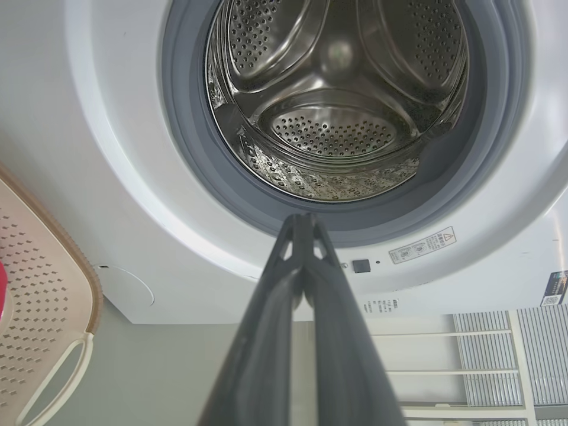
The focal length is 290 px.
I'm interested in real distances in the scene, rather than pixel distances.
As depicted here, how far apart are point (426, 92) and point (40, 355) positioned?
2.503 ft

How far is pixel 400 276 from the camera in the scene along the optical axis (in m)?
0.383

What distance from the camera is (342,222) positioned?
37.7 cm

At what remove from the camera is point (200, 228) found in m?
0.409

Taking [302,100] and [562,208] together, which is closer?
[562,208]

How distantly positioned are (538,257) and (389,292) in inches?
7.02

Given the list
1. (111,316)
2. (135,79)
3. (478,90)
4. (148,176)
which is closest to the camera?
(478,90)

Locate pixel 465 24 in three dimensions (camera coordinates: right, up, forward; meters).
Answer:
(0.150, 0.157, 0.221)

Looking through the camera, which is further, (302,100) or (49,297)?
(302,100)

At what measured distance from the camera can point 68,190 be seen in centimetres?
38.7

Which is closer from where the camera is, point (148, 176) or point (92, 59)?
point (92, 59)

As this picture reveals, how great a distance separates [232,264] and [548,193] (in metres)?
0.385

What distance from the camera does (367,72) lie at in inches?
23.28

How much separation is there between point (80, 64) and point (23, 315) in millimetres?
343

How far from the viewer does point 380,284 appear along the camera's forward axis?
0.394 metres

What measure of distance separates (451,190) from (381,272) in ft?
0.486

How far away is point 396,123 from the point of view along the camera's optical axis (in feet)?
2.150

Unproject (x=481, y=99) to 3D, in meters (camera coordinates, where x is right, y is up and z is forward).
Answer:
(0.180, 0.104, 0.246)

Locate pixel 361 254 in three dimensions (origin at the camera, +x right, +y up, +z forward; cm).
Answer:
(10.2, -5.5, 38.3)

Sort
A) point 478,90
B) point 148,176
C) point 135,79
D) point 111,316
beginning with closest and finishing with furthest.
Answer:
point 478,90
point 135,79
point 148,176
point 111,316

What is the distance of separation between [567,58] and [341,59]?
0.438m

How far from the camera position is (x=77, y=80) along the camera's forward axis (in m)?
0.293

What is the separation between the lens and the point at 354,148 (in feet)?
2.362
